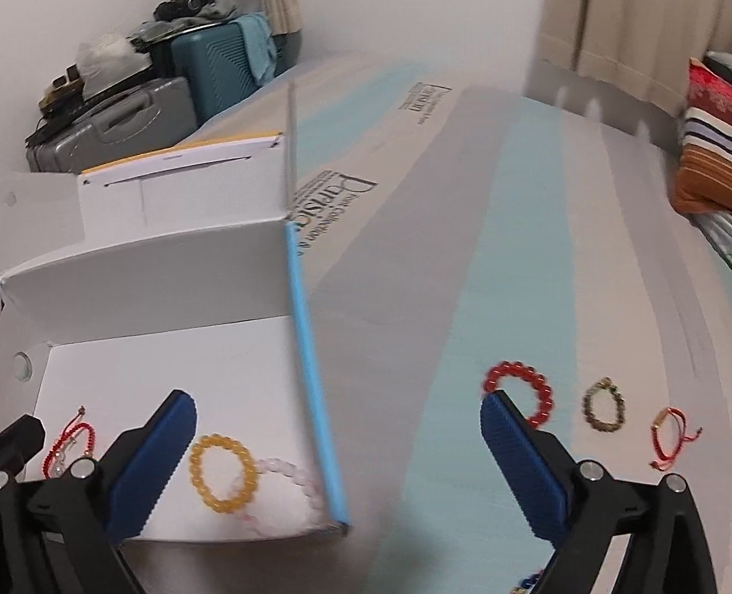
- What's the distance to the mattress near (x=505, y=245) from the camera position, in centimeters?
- Approximately 46.2 centimeters.
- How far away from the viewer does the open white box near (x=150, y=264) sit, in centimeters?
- Approximately 27.0 centimeters.
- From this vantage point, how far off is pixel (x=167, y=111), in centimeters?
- Approximately 71.4 centimeters.
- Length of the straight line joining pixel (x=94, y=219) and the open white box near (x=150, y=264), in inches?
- Approximately 11.4 inches.
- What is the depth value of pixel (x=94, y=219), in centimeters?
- Approximately 41.9 centimeters.
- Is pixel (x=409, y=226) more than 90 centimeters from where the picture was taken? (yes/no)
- No.
